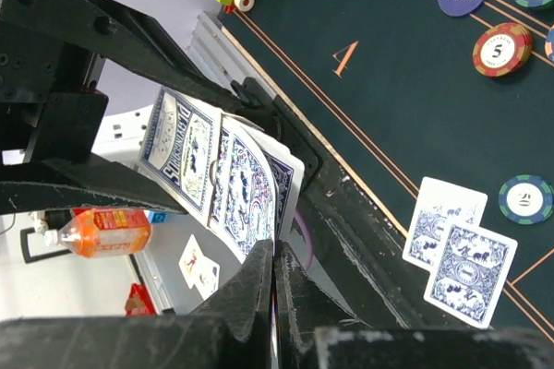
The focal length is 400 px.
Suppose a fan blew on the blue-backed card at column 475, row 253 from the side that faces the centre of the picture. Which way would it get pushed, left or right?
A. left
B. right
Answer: B
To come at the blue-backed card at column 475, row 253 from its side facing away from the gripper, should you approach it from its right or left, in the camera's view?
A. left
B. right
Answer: B
